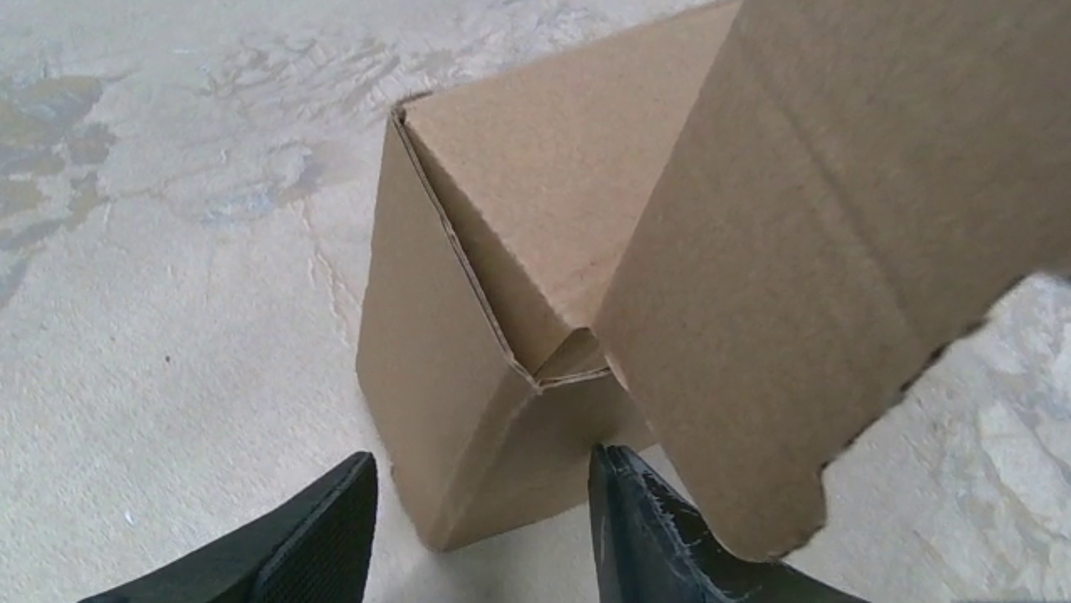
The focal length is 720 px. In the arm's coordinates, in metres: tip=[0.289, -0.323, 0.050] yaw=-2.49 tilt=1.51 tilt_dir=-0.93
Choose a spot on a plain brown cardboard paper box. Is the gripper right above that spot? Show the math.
Plain brown cardboard paper box: pixel (952, 136)
Where the gripper would land: (492, 458)
Gap right in the image: about 0.026 m
Gap up in the image: about -0.026 m, ignoring height (the point only appears above the landing spot because of the viewpoint)
Image right, in the arm's axes = (cos(yaw), sin(yaw)) = (cos(-2.49), sin(-2.49)) = (-0.795, -0.606)
Image up, in the arm's axes = (-sin(yaw), cos(yaw)) = (0.606, -0.795)
Move = gap right * image right + gap up * image up = 0.026 * (-0.795, -0.606) + (-0.026) * (0.606, -0.795) = (-0.036, 0.005) m
Goal = tip + move = (0.289, -0.323) + (-0.036, 0.005) = (0.253, -0.318) m
Distance to move = sqrt((-0.036)^2 + 0.005^2) = 0.036 m
Lined up (within 0.02 m)? 0.036 >= 0.02, so no
